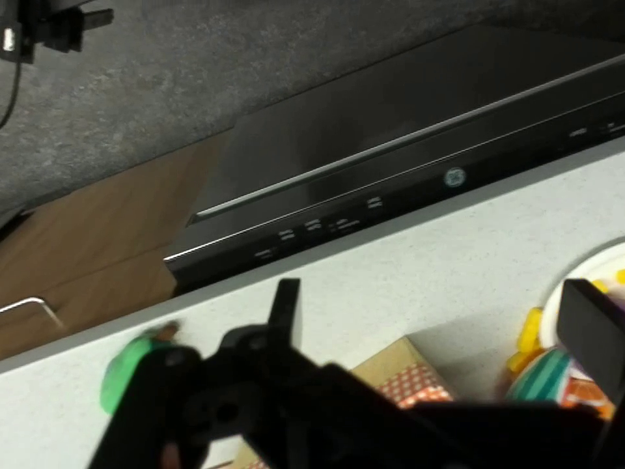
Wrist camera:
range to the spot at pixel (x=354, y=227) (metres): 0.49
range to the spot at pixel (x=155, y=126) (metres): 1.28
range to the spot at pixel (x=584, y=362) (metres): 0.14
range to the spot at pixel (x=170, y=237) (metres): 0.68
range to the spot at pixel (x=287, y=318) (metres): 0.13
